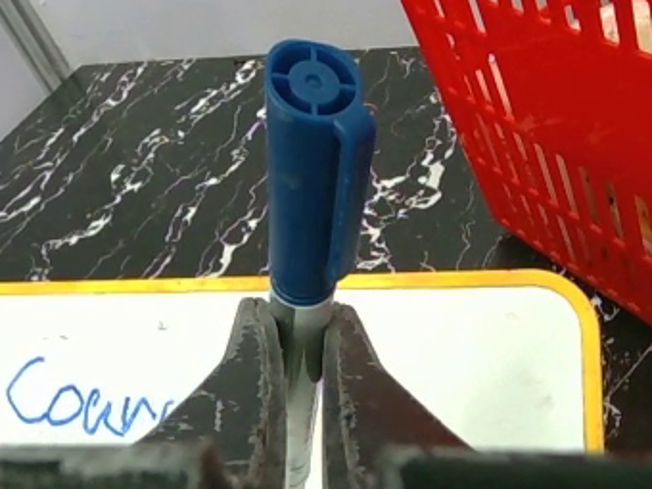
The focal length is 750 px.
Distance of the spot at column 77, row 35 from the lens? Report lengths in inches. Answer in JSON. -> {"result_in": 34.8}
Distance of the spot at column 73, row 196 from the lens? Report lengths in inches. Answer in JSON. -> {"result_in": 27.3}
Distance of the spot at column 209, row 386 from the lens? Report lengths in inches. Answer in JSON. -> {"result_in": 4.0}
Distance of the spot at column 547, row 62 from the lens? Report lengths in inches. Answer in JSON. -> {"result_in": 12.2}
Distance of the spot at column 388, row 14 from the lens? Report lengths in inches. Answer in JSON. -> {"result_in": 27.1}
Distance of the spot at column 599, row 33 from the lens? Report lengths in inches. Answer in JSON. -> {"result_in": 10.6}
